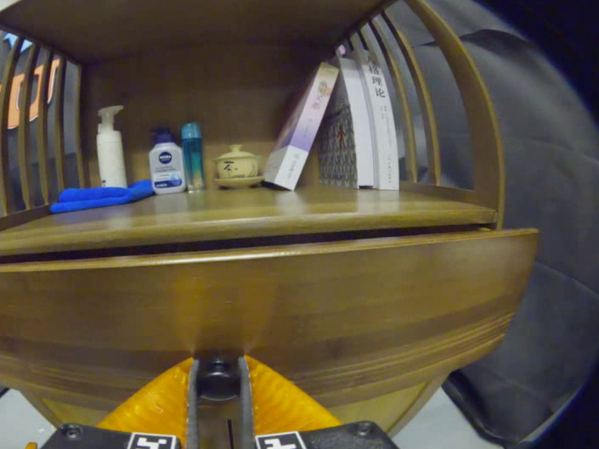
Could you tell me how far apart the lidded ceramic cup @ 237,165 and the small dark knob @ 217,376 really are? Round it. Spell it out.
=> Thirty-seven centimetres.
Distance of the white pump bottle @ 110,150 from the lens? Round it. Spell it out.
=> Thirty-six centimetres.
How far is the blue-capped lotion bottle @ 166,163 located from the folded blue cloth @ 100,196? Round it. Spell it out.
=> Fifteen centimetres.
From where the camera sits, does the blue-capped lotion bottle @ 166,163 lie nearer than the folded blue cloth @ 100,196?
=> No.
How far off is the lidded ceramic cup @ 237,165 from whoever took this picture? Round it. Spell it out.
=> Forty-two centimetres.
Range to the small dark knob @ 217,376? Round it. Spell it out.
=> Ten centimetres.
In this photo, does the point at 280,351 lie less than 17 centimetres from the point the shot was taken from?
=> Yes.
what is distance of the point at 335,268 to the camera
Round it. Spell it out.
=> Thirteen centimetres.
